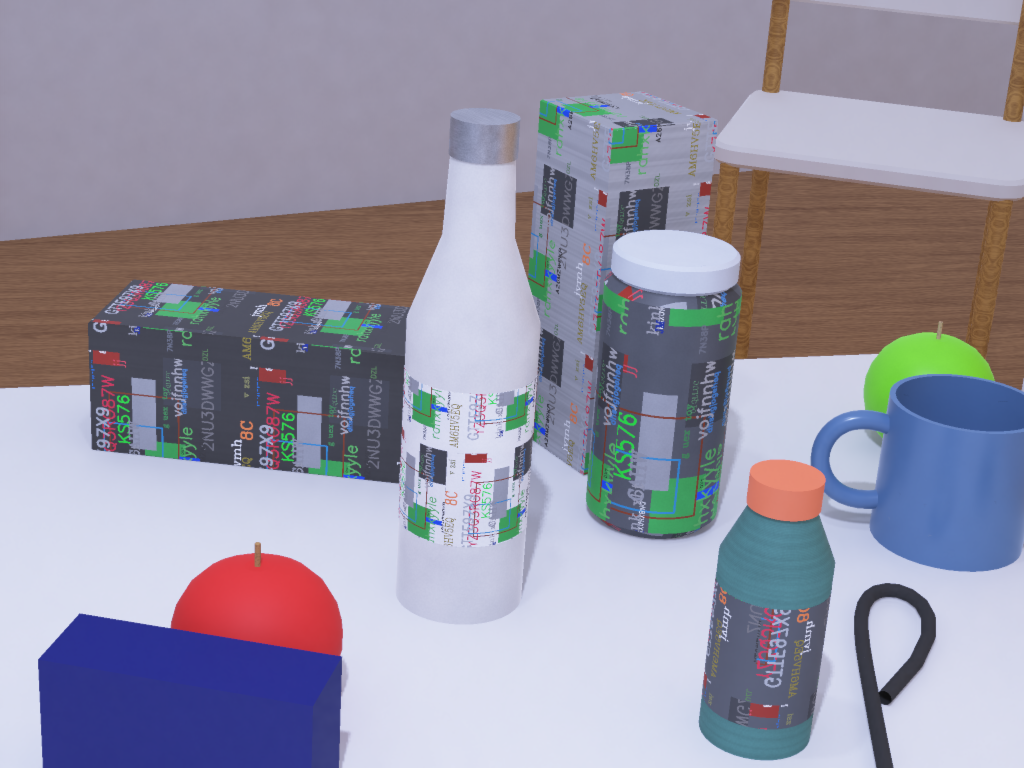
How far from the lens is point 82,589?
82.1 cm

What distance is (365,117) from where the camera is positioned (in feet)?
11.925

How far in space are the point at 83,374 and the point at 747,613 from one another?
220.4 centimetres

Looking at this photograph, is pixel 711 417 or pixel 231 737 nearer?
pixel 231 737

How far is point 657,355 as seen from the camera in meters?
0.862

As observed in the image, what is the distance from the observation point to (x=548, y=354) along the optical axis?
0.983 m

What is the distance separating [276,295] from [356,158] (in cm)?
270.6

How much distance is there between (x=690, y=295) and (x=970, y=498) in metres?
0.175

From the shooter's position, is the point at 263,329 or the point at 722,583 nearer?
the point at 722,583

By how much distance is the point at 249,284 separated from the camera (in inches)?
126.35

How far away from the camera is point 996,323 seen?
326.3 centimetres

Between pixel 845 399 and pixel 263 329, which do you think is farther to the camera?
pixel 845 399

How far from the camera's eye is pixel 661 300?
855 mm

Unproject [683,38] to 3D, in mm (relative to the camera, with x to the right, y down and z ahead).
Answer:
(384, -773, 3951)

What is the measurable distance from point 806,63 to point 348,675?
3.576 meters

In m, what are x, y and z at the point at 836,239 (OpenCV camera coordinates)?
(0.680, -0.303, 3.700)

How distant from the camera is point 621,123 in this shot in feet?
2.986
